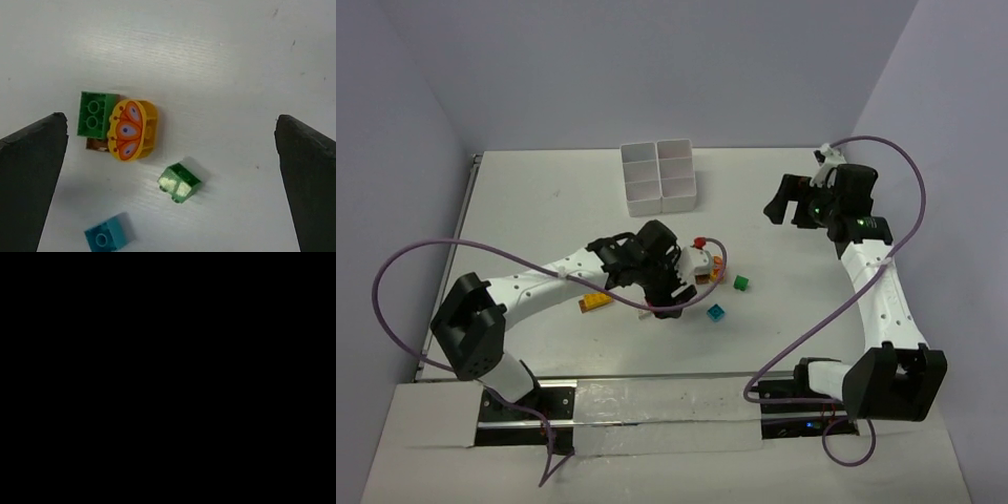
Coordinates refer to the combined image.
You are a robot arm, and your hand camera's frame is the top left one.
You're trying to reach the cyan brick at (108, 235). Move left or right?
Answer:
left
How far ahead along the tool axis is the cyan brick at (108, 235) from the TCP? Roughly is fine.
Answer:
about 3 cm
